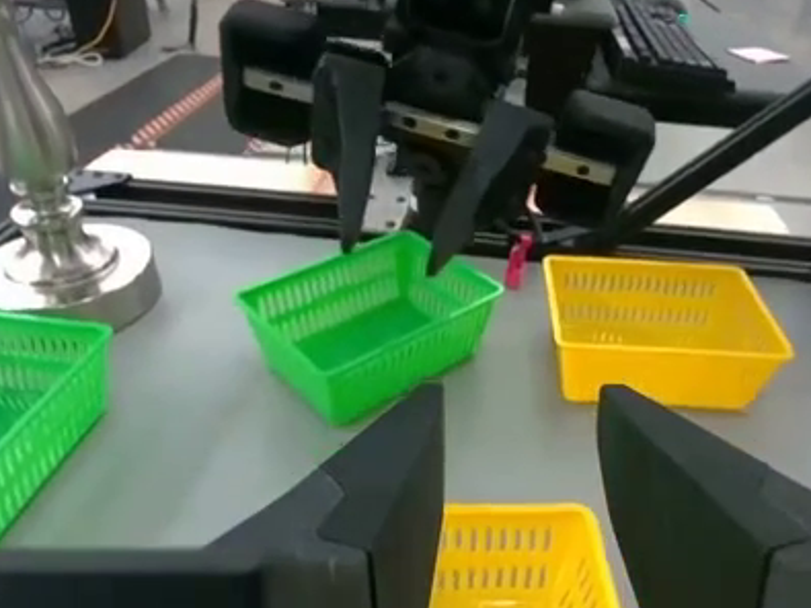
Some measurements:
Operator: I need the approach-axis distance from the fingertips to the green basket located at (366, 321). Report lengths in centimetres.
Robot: 38.3 centimetres
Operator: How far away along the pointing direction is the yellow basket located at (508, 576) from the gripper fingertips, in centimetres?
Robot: 15.4 centimetres
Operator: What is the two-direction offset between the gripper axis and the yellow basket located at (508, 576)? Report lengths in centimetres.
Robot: 1.0 centimetres to the right / 17.7 centimetres down
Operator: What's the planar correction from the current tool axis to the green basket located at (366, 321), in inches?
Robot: 3.4 inches to the left / 5.5 inches down
